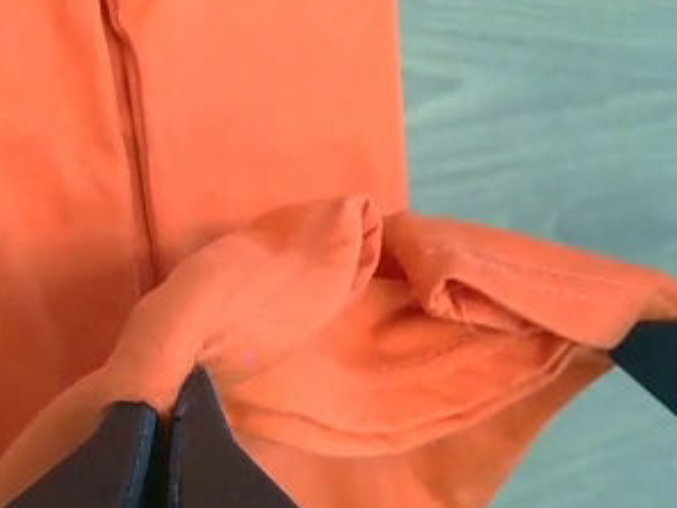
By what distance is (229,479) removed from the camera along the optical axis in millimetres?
94

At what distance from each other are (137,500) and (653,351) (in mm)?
183

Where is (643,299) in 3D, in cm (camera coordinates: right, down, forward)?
(7.7, 1.2, 24.2)

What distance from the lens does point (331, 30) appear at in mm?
312

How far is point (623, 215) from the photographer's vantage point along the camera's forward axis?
46.2 centimetres

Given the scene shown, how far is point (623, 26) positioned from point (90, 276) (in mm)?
320

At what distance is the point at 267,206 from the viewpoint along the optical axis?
0.290 m

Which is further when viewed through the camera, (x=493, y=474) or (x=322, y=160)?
(x=322, y=160)

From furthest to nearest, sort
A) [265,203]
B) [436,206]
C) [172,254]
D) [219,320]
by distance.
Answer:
1. [436,206]
2. [265,203]
3. [172,254]
4. [219,320]

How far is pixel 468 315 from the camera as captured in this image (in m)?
0.222

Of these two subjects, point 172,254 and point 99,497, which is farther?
point 172,254

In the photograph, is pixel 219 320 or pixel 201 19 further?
pixel 201 19

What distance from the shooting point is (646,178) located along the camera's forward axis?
1.563 feet

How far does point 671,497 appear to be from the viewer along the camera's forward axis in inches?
19.61

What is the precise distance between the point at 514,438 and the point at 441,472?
0.024 metres

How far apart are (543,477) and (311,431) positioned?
25.3 cm

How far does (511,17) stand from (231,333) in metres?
0.278

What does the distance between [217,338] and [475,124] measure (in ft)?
0.805

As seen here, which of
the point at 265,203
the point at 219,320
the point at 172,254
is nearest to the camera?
the point at 219,320

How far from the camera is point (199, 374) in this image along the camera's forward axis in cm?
13.8

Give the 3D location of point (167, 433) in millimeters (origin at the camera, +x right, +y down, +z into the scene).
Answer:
(-22, 23, 112)

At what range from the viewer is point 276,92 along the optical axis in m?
0.292

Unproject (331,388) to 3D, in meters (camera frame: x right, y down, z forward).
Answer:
(-0.002, 0.030, 0.201)
